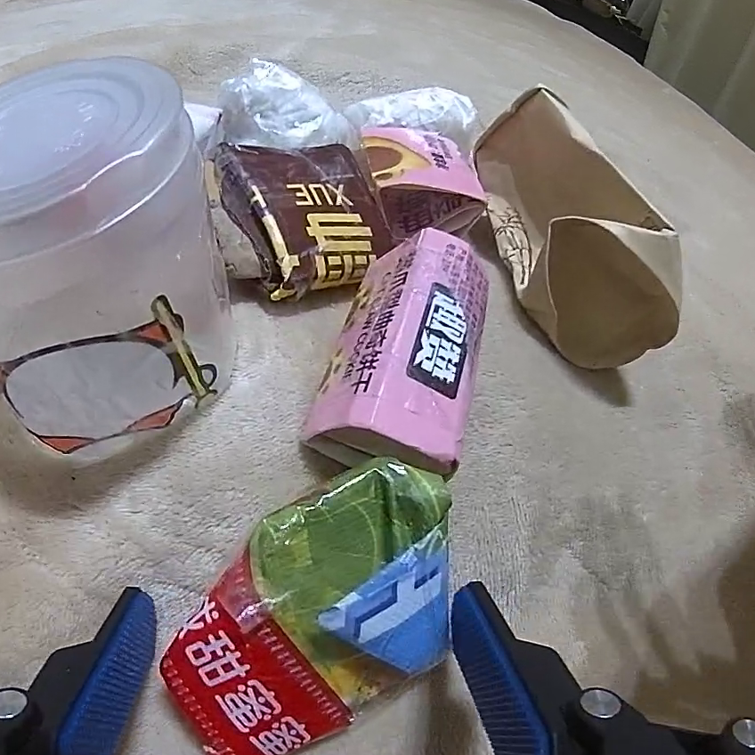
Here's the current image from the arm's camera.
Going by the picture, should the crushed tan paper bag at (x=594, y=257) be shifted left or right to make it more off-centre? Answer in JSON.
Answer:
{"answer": "right"}
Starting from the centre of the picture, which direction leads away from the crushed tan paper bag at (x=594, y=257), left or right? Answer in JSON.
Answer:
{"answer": "left"}
